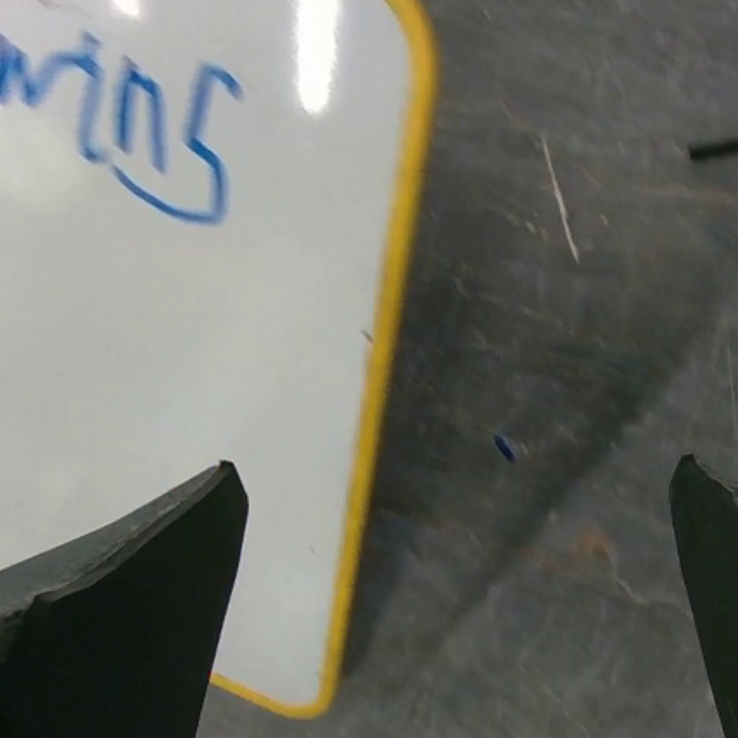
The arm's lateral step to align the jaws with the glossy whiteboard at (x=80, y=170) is 11 centimeters to the left.
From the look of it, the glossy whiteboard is 22 centimeters from the camera.
